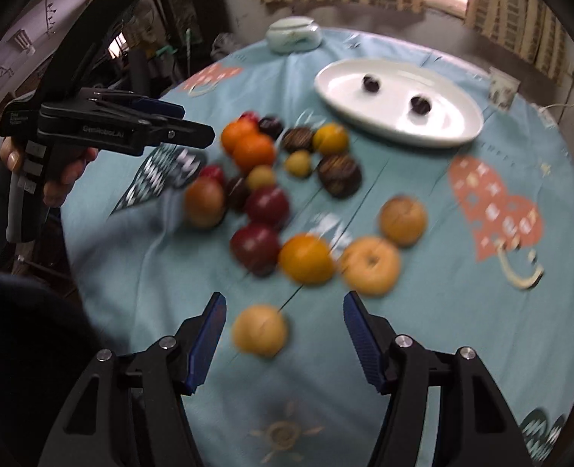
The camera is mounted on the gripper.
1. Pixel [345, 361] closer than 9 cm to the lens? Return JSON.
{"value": false}
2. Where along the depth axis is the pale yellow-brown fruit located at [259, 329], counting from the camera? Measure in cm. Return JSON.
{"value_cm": 13.7}
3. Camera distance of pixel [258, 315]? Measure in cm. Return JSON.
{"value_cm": 14.3}
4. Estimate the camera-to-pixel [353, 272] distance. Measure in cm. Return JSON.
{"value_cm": 15.4}
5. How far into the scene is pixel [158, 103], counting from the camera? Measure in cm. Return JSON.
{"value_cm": 17.7}
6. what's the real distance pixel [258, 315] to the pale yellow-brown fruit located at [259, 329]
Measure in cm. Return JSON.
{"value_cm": 1.0}
